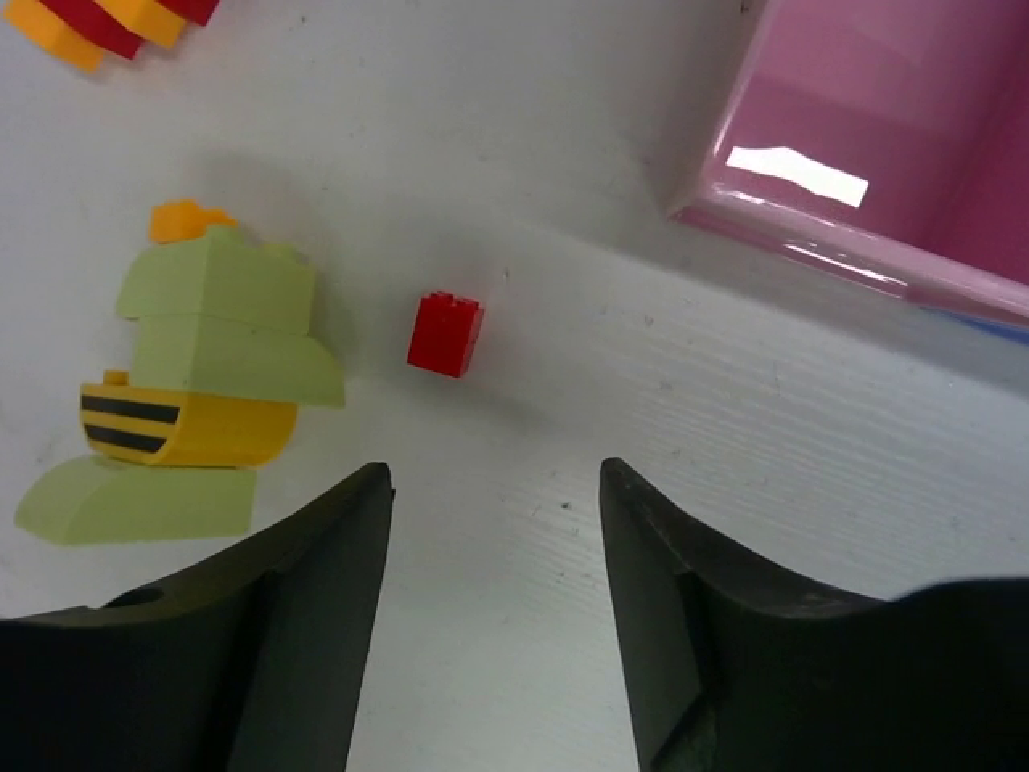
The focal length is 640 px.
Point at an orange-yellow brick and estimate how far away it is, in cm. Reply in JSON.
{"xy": [76, 55], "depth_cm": 17.5}
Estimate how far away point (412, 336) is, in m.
0.182
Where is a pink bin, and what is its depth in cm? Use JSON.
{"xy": [865, 160], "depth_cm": 16.5}
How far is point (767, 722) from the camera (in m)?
0.058
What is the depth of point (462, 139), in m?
0.181
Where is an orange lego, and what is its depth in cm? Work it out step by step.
Pixel: (177, 221)
Endpoints: (150, 226), (223, 212)
Size in the image = sqrt((223 - 150)^2 + (226 - 212)^2) = 74 px
Actual size: about 1.9 cm
Depth = focal length * actual size / size in the image = 640 * 1.9 / 74 = 16.4 cm
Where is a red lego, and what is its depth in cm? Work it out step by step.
Pixel: (447, 322)
Endpoints: (434, 370), (455, 296)
Size in the image = sqrt((455 - 434)^2 + (370 - 296)^2) = 77 px
Actual size: about 2.2 cm
Depth = focal length * actual size / size in the image = 640 * 2.2 / 77 = 18.3 cm
